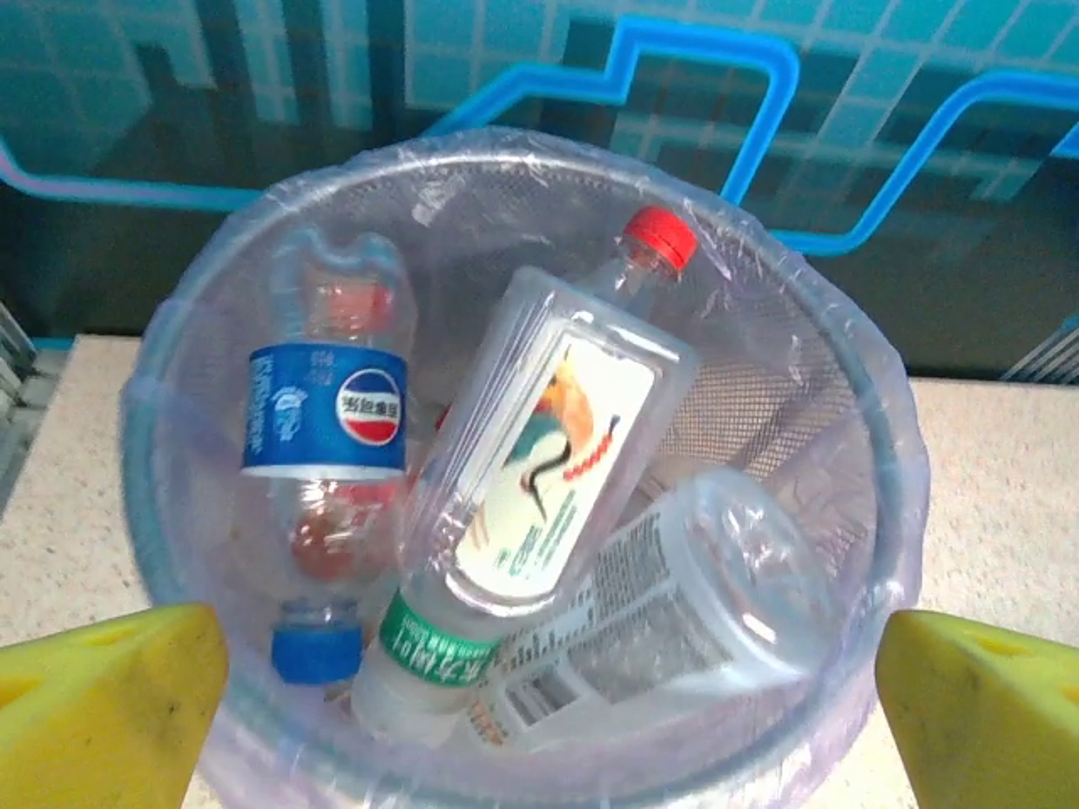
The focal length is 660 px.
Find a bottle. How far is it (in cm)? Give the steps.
Position in the image: (575, 388)
Opposite edges: (440, 430), (616, 518)
Size in pixels = sqrt((616 - 440)^2 + (518 - 430)^2) = 197 px
True size ≈ 5.9 cm
Distance = focal length * true size / size in pixels = 660 * 5.9 / 197 = 19.8 cm
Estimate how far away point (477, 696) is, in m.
0.224
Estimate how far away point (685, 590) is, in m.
0.188
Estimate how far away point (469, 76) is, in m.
0.378
